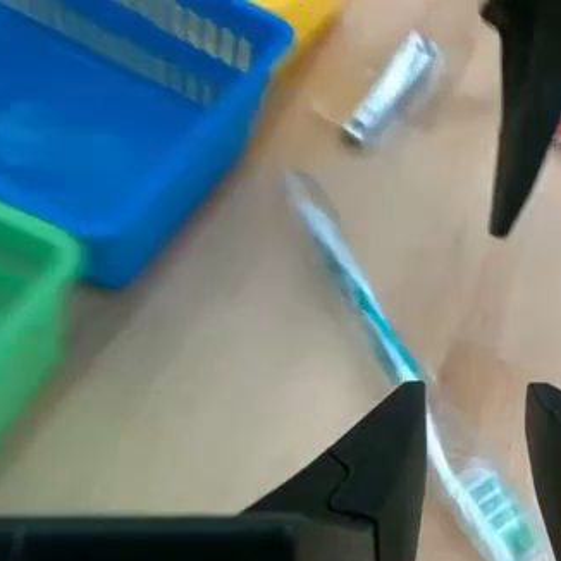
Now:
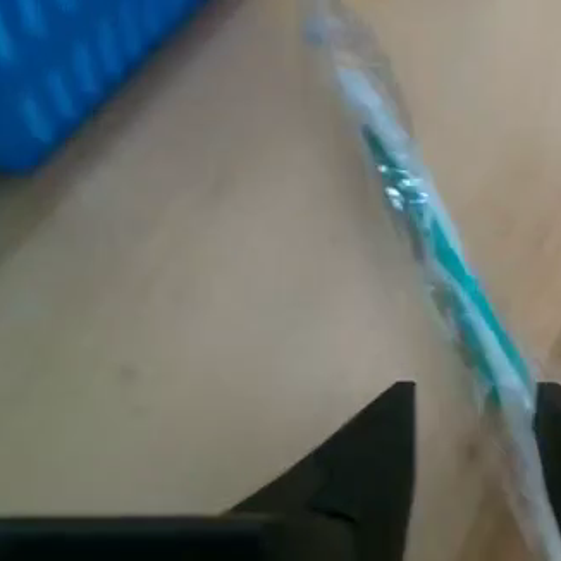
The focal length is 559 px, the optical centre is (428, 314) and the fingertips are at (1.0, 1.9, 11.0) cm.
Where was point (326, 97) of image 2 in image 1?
[294, 226]
